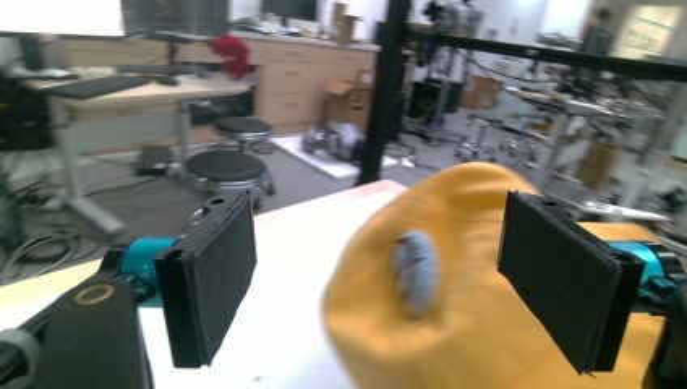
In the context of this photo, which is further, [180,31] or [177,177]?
[177,177]

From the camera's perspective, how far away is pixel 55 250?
147.3 cm

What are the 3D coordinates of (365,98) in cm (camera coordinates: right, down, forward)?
(21.2, -93.7, 342.4)

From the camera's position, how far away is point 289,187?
2375mm

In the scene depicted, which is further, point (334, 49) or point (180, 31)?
point (334, 49)

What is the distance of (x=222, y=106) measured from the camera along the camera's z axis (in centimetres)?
294.9

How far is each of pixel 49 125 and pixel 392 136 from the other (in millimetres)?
2908

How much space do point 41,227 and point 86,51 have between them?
3.974 feet

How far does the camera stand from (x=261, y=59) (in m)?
2.982

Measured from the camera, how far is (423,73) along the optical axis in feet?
15.409

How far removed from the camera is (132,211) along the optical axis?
1.868 meters

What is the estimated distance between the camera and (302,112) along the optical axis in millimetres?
3468

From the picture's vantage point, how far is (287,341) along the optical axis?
1.353ft

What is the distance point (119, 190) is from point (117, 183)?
9.3 cm

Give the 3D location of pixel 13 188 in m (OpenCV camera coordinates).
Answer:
(-1.798, -0.030, 1.904)

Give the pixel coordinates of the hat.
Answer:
(452, 316)

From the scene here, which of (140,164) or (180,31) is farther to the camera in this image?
(140,164)

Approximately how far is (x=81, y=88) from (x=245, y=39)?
1771 mm
